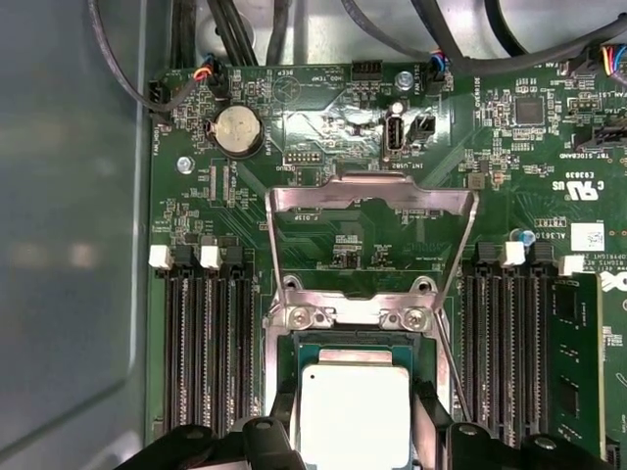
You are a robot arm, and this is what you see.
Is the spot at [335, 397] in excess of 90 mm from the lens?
yes
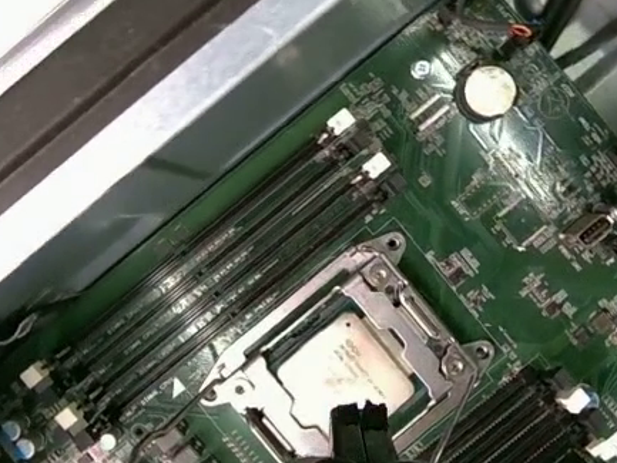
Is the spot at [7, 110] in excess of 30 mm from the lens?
yes
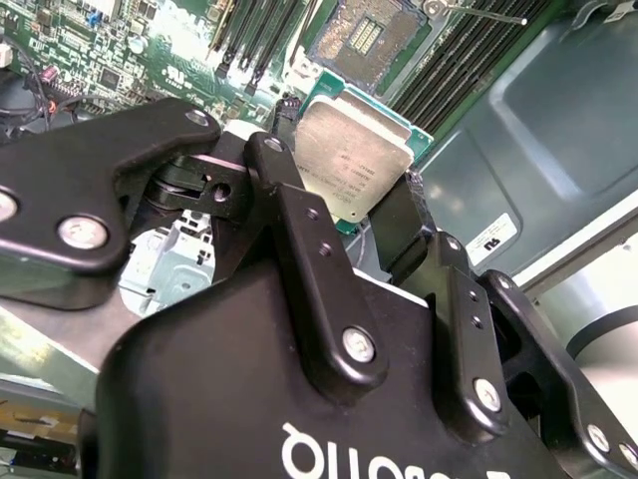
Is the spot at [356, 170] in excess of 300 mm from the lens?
no
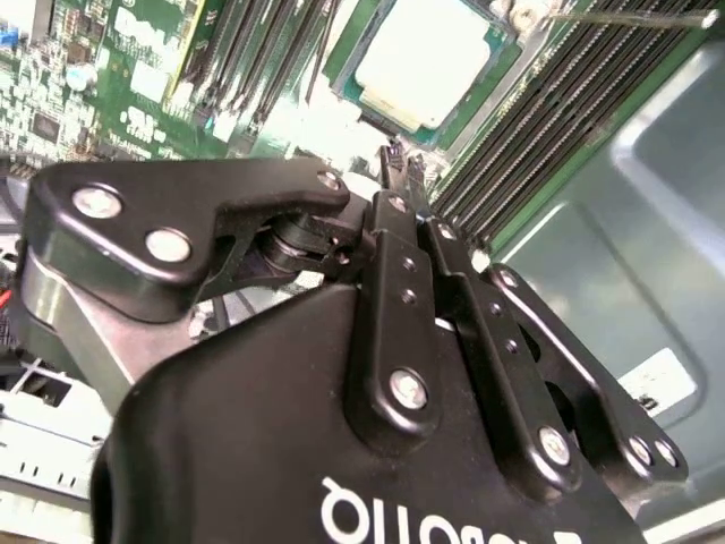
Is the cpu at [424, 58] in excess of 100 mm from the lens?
yes
